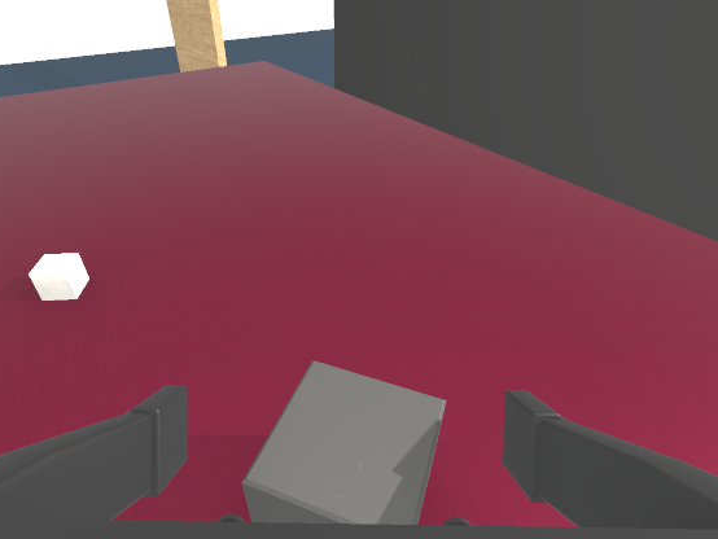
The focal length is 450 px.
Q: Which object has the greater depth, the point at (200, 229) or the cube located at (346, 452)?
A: The point at (200, 229)
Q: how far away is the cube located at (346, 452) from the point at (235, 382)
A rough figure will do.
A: 105 mm
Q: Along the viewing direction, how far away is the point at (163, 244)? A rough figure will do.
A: 329 mm
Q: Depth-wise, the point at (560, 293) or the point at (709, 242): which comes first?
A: The point at (560, 293)
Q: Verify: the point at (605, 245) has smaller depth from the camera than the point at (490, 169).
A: Yes
